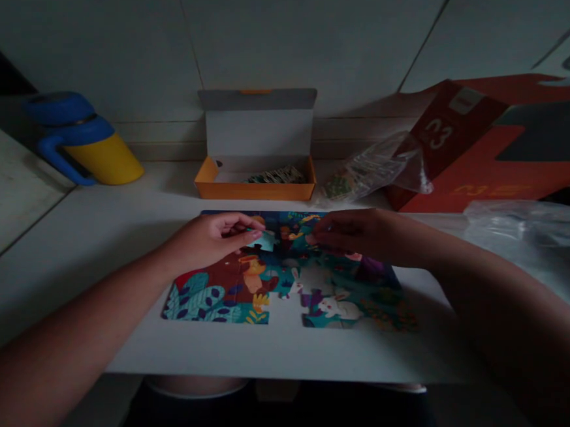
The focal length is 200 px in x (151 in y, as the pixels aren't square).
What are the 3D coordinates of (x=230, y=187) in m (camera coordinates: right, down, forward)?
(-0.108, -0.068, 0.382)

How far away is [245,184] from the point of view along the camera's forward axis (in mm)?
382

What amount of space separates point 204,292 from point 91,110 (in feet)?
1.455

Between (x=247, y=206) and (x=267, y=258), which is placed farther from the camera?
(x=247, y=206)

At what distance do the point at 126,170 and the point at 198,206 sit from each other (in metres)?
0.209

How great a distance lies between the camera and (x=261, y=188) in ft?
1.264

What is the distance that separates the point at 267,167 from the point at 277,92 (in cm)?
17.9

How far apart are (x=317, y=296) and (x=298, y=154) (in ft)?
1.163

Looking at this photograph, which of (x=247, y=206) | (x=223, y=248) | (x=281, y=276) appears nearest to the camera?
(x=223, y=248)

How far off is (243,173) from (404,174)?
1.001 feet

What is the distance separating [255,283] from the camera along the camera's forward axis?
0.917 ft

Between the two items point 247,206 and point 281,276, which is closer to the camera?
point 281,276

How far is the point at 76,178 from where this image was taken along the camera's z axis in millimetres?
346

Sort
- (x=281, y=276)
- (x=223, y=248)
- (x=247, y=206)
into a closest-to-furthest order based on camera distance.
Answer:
(x=223, y=248) < (x=281, y=276) < (x=247, y=206)

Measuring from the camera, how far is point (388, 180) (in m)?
0.322

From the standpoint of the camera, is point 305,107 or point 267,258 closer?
point 267,258

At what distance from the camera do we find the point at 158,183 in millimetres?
426

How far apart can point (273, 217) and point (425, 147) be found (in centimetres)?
27.0

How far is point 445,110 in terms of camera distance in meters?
0.294

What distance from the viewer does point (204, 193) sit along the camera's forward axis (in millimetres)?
391

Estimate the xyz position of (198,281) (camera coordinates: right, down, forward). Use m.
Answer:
(-0.124, 0.129, 0.275)

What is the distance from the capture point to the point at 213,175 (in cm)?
44.6

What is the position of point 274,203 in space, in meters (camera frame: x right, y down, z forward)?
(-0.024, -0.025, 0.395)
